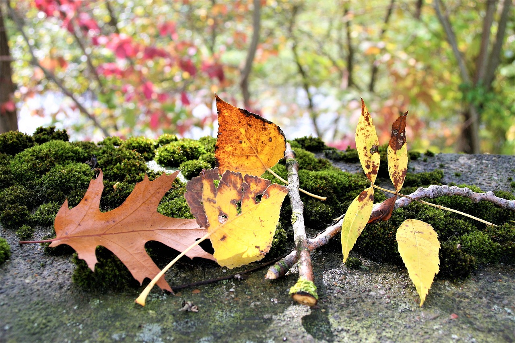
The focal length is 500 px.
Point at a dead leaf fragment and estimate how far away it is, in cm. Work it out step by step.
Location: (127, 228)
Edge pixels: (54, 222), (204, 233)
Apparent size = sqrt((204 - 54)^2 + (233 - 222)^2) = 150 px
Real size: about 10.3 cm
Depth = focal length * real size / apparent size = 500 * 10.3 / 150 = 34.3 cm
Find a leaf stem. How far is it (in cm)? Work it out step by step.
Location: (437, 206)
Edge pixels: (373, 185), (496, 225)
Apparent size = sqrt((496 - 373)^2 + (225 - 185)^2) = 129 px
Real size: about 9.7 cm
Depth = focal length * real size / apparent size = 500 * 9.7 / 129 = 37.6 cm
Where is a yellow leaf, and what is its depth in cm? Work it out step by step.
Location: (227, 215)
Edge pixels: (202, 171), (266, 252)
Apparent size = sqrt((266 - 202)^2 + (252 - 171)^2) = 103 px
Real size: about 6.8 cm
Depth = focal length * real size / apparent size = 500 * 6.8 / 103 = 33.0 cm
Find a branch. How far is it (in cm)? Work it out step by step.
Location: (299, 237)
Edge pixels: (289, 143), (309, 305)
Apparent size = sqrt((309 - 289)^2 + (305 - 143)^2) = 163 px
Real size: about 11.1 cm
Depth = focal length * real size / apparent size = 500 * 11.1 / 163 = 34.0 cm
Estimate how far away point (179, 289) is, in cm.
32.8
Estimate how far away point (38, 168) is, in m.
0.422
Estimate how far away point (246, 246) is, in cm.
33.0
